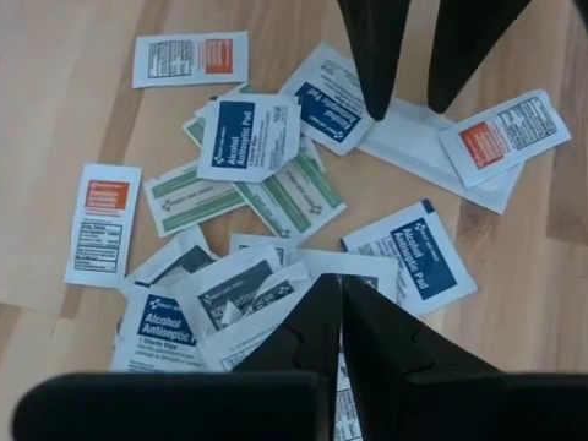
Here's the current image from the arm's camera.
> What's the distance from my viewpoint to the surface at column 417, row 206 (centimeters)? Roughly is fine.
20 centimeters.
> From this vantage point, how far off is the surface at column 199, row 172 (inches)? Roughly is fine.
8 inches.
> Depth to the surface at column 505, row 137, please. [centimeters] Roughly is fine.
20 centimeters.
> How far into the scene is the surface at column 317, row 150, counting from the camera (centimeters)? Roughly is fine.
21 centimeters.
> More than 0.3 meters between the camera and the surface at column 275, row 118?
Nope.
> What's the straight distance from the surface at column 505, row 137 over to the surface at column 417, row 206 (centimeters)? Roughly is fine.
6 centimeters.
